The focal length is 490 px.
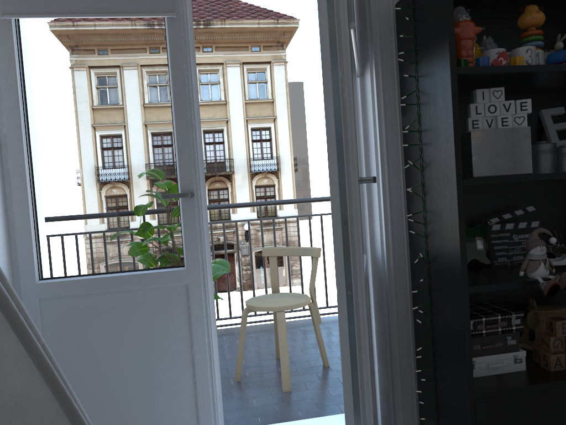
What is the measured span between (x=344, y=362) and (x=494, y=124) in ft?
2.66

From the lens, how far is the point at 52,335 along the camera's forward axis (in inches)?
66.3

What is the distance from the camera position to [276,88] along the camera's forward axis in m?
24.1

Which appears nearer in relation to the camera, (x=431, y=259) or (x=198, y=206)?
(x=431, y=259)

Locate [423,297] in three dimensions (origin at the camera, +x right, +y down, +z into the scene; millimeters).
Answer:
(463, 266, 1612)

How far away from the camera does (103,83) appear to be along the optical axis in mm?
1694

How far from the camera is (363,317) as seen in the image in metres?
1.27

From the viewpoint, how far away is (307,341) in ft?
11.2

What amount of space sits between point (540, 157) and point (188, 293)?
1295 mm

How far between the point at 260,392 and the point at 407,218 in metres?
1.40

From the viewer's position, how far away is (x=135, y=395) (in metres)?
1.74

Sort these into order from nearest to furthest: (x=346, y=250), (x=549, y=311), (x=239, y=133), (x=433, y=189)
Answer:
(x=346, y=250) → (x=433, y=189) → (x=549, y=311) → (x=239, y=133)

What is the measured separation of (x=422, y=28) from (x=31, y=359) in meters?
1.34

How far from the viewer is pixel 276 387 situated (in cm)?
265

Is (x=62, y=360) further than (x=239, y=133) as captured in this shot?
No

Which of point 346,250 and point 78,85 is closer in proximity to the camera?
point 346,250

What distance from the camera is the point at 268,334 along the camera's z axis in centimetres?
367

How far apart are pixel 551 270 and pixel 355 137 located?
728 millimetres

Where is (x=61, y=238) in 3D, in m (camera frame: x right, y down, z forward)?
(-0.76, 0.08, 1.69)

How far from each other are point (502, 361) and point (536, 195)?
2.06 feet

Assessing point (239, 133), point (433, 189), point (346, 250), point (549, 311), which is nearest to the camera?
point (346, 250)

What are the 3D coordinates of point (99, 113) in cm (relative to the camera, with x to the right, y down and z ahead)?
(-63, -36, 170)

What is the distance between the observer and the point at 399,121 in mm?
1695
